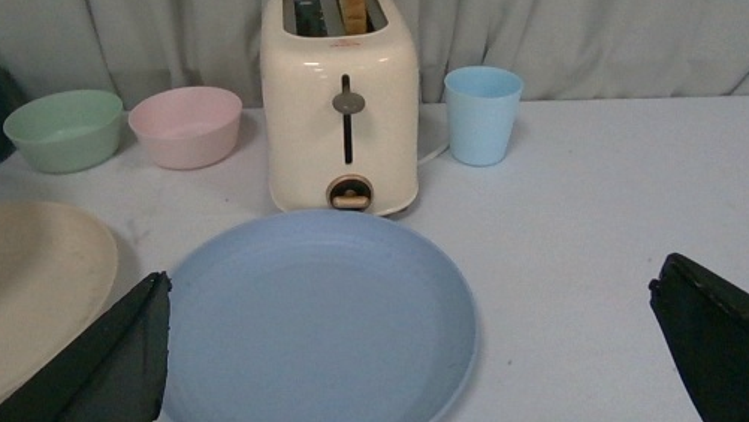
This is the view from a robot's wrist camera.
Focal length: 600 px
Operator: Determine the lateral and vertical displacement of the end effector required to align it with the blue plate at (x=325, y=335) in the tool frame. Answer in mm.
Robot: You'd move 19 millimetres left and 259 millimetres down.
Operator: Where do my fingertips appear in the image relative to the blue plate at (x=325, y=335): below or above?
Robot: The fingertips appear above the blue plate at (x=325, y=335) in the image.
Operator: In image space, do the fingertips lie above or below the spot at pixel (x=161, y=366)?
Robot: The fingertips appear above the spot at pixel (x=161, y=366) in the frame.
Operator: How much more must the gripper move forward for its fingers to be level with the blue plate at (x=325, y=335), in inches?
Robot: Estimated 8.6 inches.
